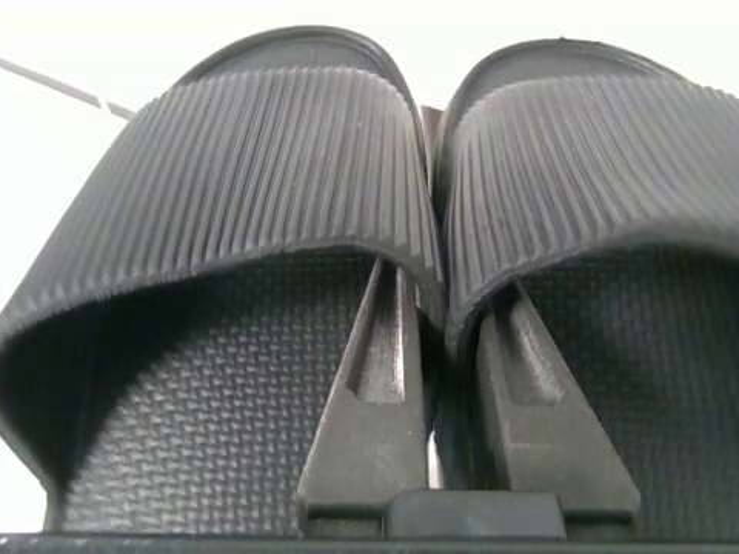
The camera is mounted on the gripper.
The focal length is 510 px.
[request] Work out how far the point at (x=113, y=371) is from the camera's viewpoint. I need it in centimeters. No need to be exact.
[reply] 17 cm
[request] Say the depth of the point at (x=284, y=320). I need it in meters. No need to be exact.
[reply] 0.16 m
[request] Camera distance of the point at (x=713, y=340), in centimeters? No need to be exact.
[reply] 15 cm
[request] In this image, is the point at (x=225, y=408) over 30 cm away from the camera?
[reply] nope
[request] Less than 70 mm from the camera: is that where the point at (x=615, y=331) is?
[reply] nope
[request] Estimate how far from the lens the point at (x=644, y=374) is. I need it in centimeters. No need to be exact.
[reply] 15 cm
